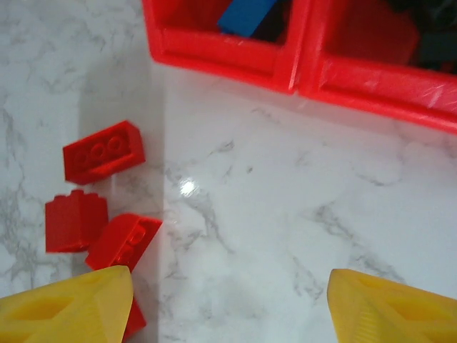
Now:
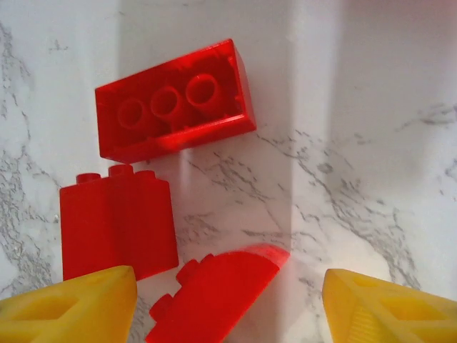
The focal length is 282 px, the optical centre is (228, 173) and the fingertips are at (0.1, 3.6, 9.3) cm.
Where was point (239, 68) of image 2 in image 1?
[131, 132]
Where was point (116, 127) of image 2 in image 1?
[73, 165]
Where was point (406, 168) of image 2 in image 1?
[211, 173]
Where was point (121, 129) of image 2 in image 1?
[75, 166]
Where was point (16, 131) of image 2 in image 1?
[15, 175]
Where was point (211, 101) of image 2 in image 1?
[119, 148]
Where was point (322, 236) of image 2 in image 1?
[177, 210]
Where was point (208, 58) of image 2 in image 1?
[117, 129]
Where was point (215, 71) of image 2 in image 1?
[120, 135]
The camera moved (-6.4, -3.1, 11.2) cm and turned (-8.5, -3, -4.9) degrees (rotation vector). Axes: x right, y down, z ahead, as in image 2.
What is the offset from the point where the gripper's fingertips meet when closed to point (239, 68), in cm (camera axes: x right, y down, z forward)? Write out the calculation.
In image 1: (131, 132)
Lens distortion: small
With the camera's turn undone = (131, 132) rotated by (8.5, 3, 4.9) degrees = (150, 81)
Parallax in x = 150 − 239 = -89 px
Pixels from centre = 150 − 228 = -78 px
Depth = (focal length × move right − pixels from centre × move ahead) ÷ parallax = (282 × (-6.4) − (-78) × 11.2) ÷ (-89) = (-1804.8 − (-873.6)) ÷ (-89) = -931.2 ÷ (-89) = 10.5 cm
Right of the camera = (x − centre x) × depth ÷ focal length = (239 − 228) × 10.5 ÷ 282 = 0.4 cm
Down from the camera = (y − centre y) × depth ÷ focal length = (68 − 173) × 10.5 ÷ 282 = -3.9 cm
Offset = (right, down, depth) − fingertips = (0.4, -3.9, 10.5) − (0.1, 3.6, 9.3) = (0.3, -7.5, 1.2) cm
Between the fingers? no
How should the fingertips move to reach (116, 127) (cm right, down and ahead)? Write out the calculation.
In image 1: (73, 165)
Lens distortion: small
With the camera's turn undone = (73, 165) rotated by (8.5, 3, 4.9) degrees = (92, 111)
Parallax in x = 92 − 116 = -24 px
Pixels from centre = 92 − 228 = -136 px
Depth = (focal length × move right − pixels from centre × move ahead) ÷ parallax = (282 × (-6.4) − (-136) × 11.2) ÷ (-24) = (-1804.8 − (-1523.2)) ÷ (-24) = -281.6 ÷ (-24) = 11.7 cm
Right of the camera = (x − centre x) × depth ÷ focal length = (116 − 228) × 11.7 ÷ 282 = -4.6 cm
Down from the camera = (y − centre y) × depth ÷ focal length = (127 − 173) × 11.7 ÷ 282 = -1.9 cm
Offset = (right, down, depth) − fingertips = (-4.6, -1.9, 11.7) − (0.1, 3.6, 9.3) = (-4.7, -5.5, 2.4) cm
Between the fingers? no
